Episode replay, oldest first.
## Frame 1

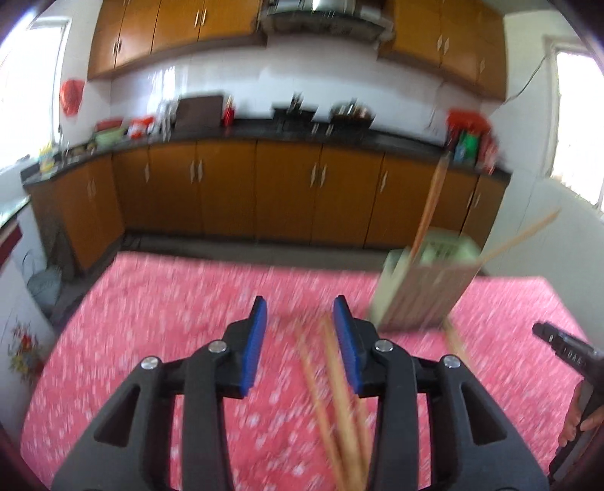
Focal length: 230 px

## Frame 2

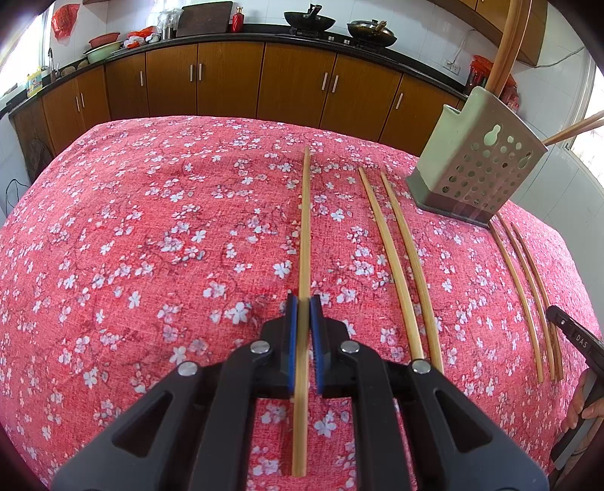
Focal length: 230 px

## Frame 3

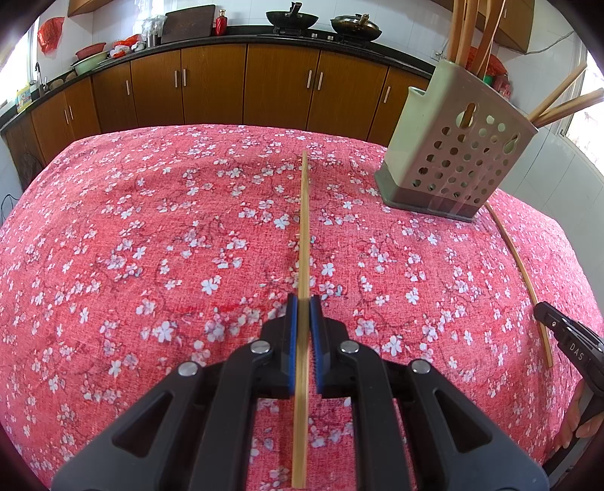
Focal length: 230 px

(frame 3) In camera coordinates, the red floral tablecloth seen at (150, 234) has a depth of 0.13 m.
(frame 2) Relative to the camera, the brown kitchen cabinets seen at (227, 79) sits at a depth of 0.94 m.
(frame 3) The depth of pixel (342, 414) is 0.09 m.
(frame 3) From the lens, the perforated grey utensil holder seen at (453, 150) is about 0.14 m away.
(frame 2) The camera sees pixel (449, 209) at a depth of 0.20 m.
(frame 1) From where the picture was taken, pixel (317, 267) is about 1.38 m away.
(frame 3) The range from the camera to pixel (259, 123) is 1.13 m.
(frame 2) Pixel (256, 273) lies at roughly 0.13 m from the camera.
